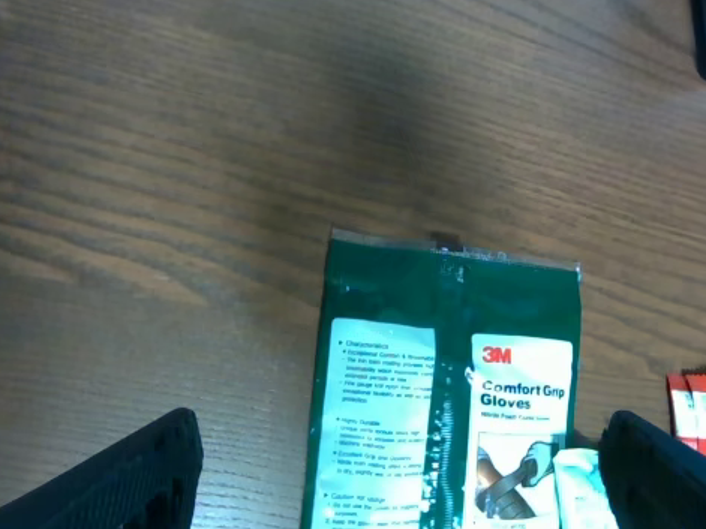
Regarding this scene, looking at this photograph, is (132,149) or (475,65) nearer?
(132,149)

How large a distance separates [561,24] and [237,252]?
24.3 centimetres

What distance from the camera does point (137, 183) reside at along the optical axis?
0.802ft

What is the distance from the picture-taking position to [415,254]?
24.9 centimetres

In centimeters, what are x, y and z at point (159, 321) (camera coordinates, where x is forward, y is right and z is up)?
(23.4, -8.9, -2.6)

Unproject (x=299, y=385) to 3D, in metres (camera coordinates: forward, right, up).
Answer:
(0.237, -0.025, -0.058)

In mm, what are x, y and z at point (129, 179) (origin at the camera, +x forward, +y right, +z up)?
(244, -107, 41)

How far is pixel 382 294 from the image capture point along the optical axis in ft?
0.790

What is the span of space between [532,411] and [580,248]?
99 mm

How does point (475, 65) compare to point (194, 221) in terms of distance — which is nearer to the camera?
point (194, 221)

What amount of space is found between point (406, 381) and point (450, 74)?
0.577 ft

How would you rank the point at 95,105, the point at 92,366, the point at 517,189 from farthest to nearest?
the point at 517,189, the point at 95,105, the point at 92,366

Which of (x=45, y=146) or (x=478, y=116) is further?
(x=478, y=116)

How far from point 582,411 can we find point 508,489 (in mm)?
63

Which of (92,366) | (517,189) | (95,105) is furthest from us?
(517,189)

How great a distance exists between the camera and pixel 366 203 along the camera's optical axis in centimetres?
25.7

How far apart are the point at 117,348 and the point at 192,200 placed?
0.252ft

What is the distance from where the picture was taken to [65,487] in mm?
67

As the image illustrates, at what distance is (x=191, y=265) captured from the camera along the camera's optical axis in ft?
0.789

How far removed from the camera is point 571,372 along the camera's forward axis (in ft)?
0.803

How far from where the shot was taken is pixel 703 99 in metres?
0.300

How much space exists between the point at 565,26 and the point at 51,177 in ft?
0.991

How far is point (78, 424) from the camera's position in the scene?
0.223m
